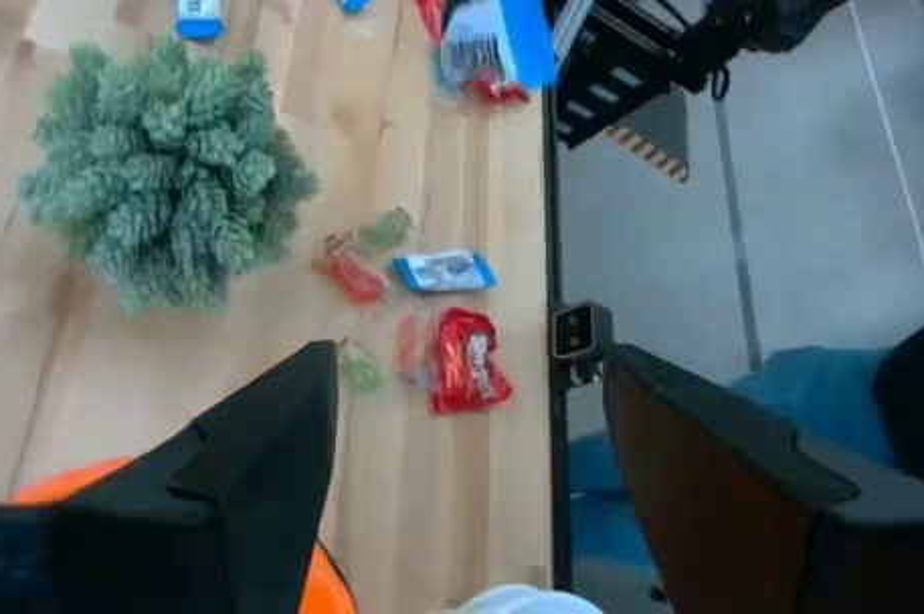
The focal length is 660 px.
How far above or below the gripper's pointing line does the bar at pixel column 494, row 37 sit in the in-hand camera (centimetres)? A rough figure will do. Reply in plain English. About 5 cm up.
would 10 cm of forward travel leave the gripper short of the bar at pixel column 494, row 37
Return a boolean. true
left or right of the jaws: the bar at pixel column 494, row 37
Reply in plain English. Right, that's it.
